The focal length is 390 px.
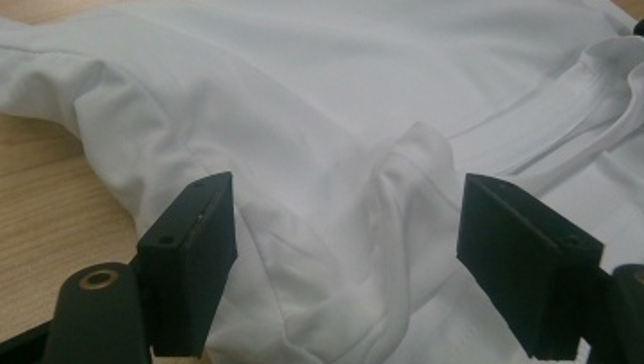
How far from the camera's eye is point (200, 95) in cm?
12.2

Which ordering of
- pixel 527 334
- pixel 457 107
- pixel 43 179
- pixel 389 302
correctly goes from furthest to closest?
pixel 457 107 → pixel 43 179 → pixel 389 302 → pixel 527 334

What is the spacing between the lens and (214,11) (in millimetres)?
171

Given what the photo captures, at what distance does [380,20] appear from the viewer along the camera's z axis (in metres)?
0.202

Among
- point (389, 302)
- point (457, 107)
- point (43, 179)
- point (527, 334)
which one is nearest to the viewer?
point (527, 334)

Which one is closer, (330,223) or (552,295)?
(552,295)

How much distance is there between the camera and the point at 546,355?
0.240 feet

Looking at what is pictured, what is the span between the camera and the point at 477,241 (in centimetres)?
9.3

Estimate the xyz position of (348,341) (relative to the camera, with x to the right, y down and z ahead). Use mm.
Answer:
(6, 38, 93)

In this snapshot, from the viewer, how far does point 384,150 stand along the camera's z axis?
154 millimetres

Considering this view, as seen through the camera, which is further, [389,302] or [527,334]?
[389,302]

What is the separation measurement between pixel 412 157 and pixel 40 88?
0.369 feet

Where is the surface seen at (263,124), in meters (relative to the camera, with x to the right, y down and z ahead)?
(-0.021, -0.021, 0.137)

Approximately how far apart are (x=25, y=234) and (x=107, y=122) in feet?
0.158

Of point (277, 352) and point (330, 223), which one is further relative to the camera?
point (330, 223)

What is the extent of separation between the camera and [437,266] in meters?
0.122

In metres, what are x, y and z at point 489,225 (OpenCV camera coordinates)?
(0.038, 0.010, 0.089)

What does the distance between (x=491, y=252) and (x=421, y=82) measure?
11.6 centimetres

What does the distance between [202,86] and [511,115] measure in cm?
14.4

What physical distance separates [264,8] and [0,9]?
0.110 m

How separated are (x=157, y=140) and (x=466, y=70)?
6.18 inches

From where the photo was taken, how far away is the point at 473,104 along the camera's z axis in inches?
7.28

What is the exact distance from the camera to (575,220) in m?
0.163
